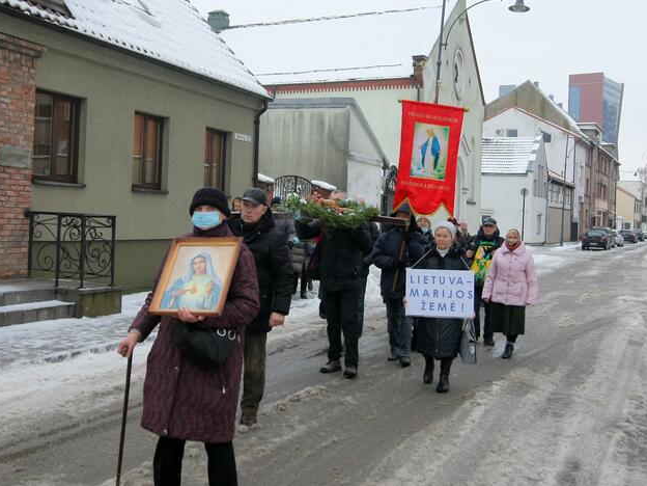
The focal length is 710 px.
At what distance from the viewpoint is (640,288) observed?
1927cm

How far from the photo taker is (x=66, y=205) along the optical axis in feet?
37.6

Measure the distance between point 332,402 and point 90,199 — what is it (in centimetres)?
713

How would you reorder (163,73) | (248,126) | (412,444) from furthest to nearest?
(248,126) > (163,73) > (412,444)

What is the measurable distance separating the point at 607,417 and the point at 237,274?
13.6 ft

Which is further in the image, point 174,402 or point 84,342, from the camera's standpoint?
point 84,342

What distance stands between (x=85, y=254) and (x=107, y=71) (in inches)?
145

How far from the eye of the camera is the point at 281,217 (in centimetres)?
1065

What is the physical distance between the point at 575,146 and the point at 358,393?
64.0 metres

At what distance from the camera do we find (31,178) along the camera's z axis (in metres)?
10.8

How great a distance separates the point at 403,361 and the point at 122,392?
10.8ft

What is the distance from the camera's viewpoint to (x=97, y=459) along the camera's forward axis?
4874mm

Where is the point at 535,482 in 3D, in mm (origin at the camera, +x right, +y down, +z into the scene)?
(1394, 1571, 4635)

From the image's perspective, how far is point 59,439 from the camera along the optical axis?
524 centimetres

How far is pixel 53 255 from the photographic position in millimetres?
11191

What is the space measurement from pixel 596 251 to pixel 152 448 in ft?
150

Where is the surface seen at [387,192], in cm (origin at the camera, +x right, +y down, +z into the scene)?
(231, -182, 2558)

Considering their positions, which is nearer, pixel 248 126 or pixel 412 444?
pixel 412 444

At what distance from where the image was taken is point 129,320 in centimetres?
1014

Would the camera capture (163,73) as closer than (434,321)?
No

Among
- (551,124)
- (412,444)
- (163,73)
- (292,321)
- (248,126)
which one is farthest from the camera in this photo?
(551,124)

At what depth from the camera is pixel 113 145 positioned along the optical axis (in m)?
12.5

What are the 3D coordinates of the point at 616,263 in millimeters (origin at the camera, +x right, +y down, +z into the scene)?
(13430, 926, 32316)
